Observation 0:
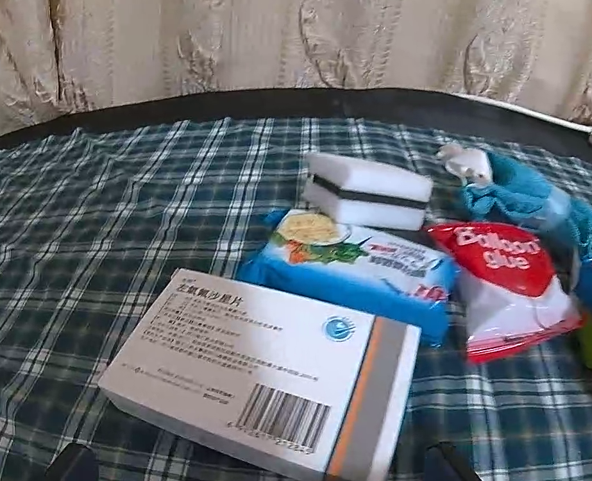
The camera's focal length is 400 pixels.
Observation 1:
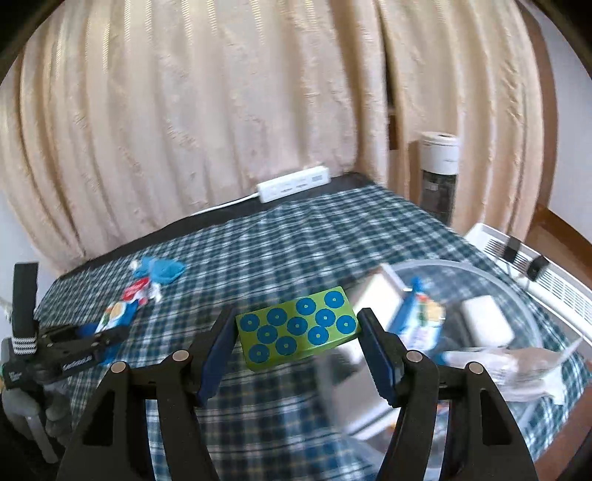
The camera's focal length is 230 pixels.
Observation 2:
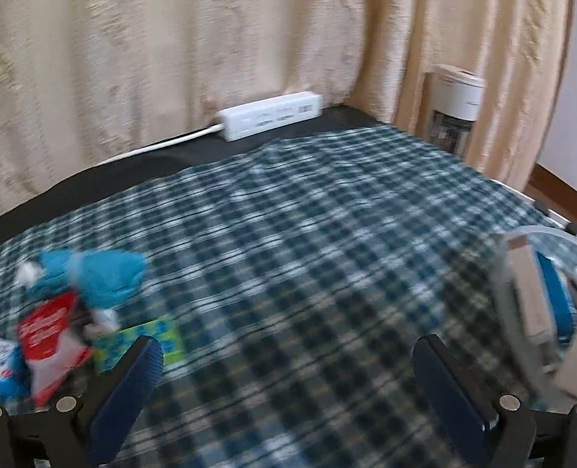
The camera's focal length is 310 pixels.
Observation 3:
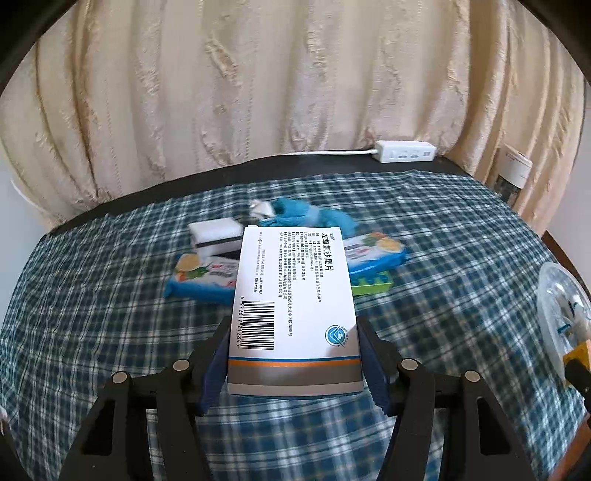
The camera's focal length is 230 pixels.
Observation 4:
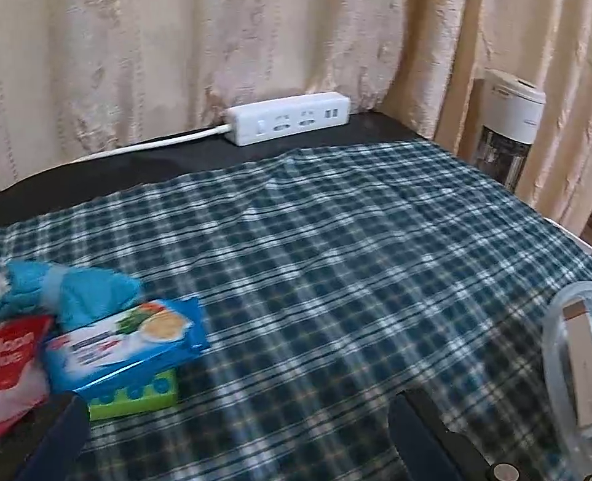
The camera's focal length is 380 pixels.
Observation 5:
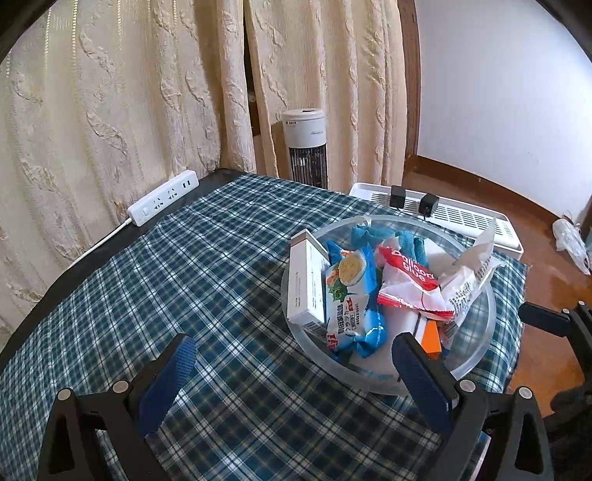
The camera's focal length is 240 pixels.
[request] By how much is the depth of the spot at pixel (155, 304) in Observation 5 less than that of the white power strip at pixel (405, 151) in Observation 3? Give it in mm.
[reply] 170 mm
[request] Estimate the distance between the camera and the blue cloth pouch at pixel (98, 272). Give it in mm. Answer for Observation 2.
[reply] roughly 194 mm
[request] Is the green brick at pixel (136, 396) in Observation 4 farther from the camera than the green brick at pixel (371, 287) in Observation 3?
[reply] no
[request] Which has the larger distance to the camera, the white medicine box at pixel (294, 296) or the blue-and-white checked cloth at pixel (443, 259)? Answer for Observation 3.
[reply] the blue-and-white checked cloth
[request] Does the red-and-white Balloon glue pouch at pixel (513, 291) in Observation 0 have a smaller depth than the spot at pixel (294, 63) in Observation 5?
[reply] yes
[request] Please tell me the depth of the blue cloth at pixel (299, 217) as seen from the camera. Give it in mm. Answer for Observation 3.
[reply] roughly 239 mm
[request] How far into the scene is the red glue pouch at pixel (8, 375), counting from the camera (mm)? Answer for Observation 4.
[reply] roughly 162 mm
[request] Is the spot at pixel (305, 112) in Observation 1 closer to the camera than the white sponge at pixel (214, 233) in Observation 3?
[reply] no
